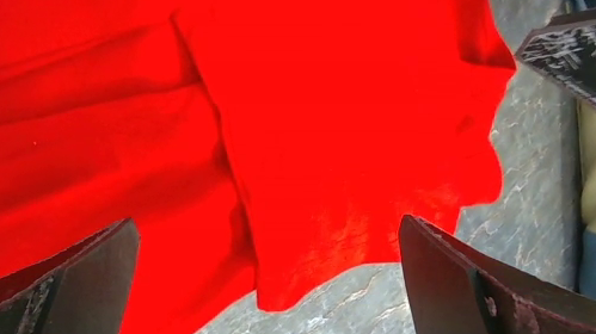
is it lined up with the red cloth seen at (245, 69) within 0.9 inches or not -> Yes.
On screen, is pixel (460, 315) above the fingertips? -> No.
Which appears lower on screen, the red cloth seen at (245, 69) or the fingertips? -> The fingertips.
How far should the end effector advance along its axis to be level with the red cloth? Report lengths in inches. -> 3.1 inches.
